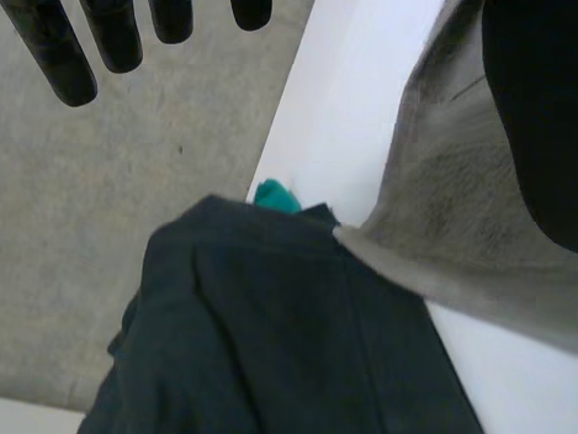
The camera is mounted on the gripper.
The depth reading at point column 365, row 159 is 0.333 metres.
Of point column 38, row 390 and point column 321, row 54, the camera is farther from point column 38, row 390.
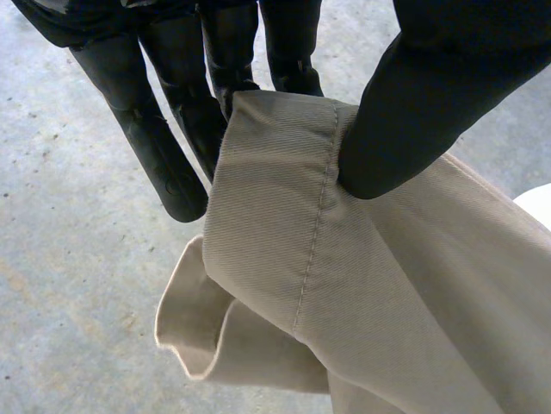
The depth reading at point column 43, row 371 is 0.583 metres.
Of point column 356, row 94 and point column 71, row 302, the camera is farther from point column 356, row 94.
